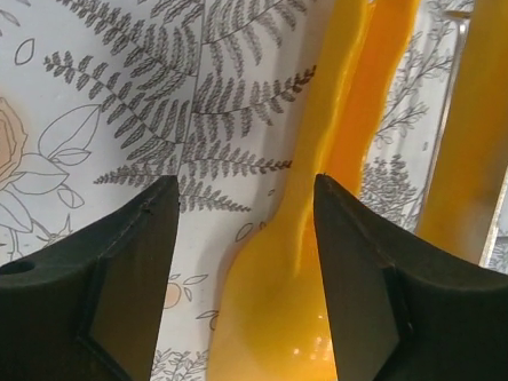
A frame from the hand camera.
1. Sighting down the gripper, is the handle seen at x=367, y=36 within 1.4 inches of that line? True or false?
false
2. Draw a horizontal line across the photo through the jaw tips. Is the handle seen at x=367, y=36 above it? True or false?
true
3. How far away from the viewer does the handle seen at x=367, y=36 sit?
5.8 inches
